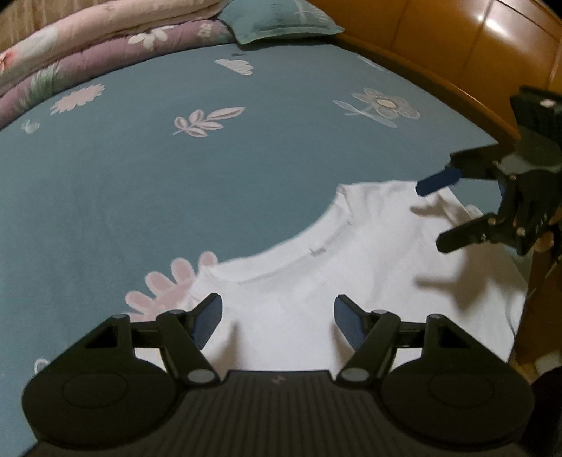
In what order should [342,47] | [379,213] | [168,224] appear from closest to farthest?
[168,224] < [379,213] < [342,47]

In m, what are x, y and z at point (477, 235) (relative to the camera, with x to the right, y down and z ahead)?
(0.176, -0.004, 0.185)

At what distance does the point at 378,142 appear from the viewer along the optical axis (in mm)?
398

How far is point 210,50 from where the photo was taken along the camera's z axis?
0.611 m

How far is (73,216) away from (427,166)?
0.523m

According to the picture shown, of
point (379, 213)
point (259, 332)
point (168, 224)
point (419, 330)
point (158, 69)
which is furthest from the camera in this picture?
point (158, 69)

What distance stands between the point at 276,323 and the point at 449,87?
84.5 cm

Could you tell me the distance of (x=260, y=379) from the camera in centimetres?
6.2

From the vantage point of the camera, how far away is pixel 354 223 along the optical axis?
28.1 cm

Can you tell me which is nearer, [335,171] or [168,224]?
[168,224]

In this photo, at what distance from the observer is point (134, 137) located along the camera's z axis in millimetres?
331

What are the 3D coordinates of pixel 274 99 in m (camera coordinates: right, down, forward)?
(-0.009, -0.258, 0.436)

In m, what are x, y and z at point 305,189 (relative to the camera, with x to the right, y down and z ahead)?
(0.031, -0.059, 0.305)

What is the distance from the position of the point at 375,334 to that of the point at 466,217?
0.346m

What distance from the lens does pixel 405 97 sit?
22.48 inches

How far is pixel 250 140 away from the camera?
0.350 meters

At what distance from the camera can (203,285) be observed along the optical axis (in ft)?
0.723

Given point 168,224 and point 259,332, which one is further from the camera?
point 168,224

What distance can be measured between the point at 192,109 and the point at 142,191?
203mm

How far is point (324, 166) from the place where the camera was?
1.100ft

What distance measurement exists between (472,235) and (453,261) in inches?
3.71

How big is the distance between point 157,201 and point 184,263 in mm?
88

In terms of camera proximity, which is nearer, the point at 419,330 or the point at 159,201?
the point at 419,330
